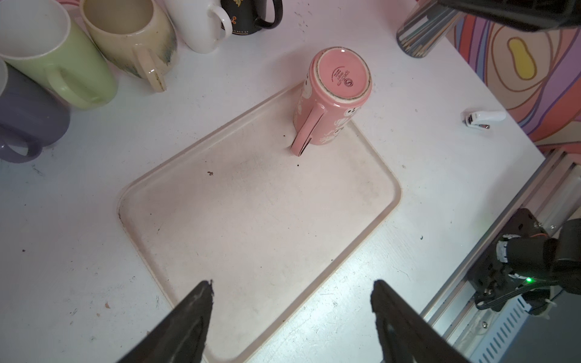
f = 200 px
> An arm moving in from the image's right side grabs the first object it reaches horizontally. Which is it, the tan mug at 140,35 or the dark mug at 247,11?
the dark mug
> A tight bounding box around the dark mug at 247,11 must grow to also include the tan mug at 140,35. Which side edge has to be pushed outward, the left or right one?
left
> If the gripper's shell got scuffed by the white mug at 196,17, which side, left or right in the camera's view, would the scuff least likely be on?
right
